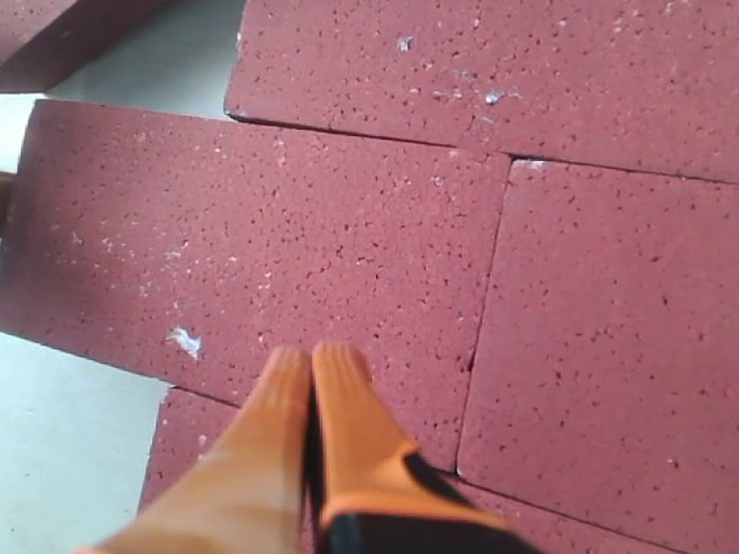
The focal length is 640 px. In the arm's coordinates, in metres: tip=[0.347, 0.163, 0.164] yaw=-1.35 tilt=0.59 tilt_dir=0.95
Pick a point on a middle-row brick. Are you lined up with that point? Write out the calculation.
Middle-row brick: pixel (241, 235)
Spot straight below the gripper: (454, 334)
Error right in the picture ≈ -0.092 m
Error up in the picture ≈ 0.037 m
Picture right, in the arm's axes = (cos(yaw), sin(yaw)) = (cos(-1.35), sin(-1.35)) = (0.219, -0.976)
Picture up, in the arm's axes = (-sin(yaw), cos(yaw)) = (0.976, 0.219)
Move = error right · picture right + error up · picture up = -0.092 · (0.219, -0.976) + 0.037 · (0.976, 0.219) = (0.016, 0.098) m
Target = tip + move = (0.347, 0.163) + (0.016, 0.098) = (0.363, 0.261) m
Distance to move = √(0.016² + 0.098²) = 0.099 m
Lined up (within 0.02 m)? 0.099 ≥ 0.02, so no
